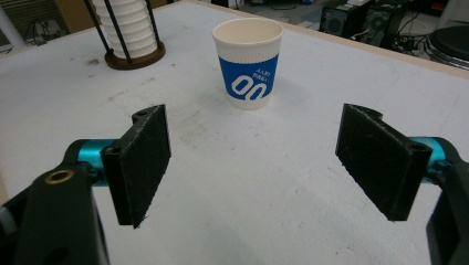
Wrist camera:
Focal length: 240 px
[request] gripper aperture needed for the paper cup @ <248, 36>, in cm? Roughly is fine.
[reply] I'd say 6 centimeters.
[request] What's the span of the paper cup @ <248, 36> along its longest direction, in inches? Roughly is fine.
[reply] 4 inches.
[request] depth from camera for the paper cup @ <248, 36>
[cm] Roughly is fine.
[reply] That's 30 centimeters.
